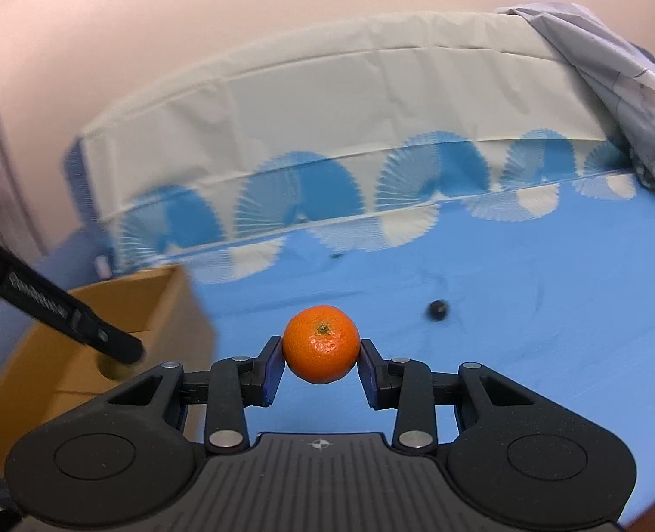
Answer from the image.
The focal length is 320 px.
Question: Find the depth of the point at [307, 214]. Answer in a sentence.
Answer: Along the camera's viewing axis, the point at [307, 214] is 66.1 cm out.

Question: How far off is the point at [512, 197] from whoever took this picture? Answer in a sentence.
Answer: In camera coordinates, the point at [512, 197] has a depth of 59.1 cm.

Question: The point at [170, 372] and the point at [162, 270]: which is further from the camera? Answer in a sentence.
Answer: Out of the point at [170, 372] and the point at [162, 270], the one further from the camera is the point at [162, 270].

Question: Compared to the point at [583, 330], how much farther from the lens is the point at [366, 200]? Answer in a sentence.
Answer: In this image, the point at [366, 200] is behind the point at [583, 330] by roughly 36.1 cm.

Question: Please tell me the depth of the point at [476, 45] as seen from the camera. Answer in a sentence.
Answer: The image puts the point at [476, 45] at a depth of 53.7 cm.

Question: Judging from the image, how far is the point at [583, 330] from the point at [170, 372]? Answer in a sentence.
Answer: The actual distance between the point at [583, 330] and the point at [170, 372] is close to 41.7 cm.

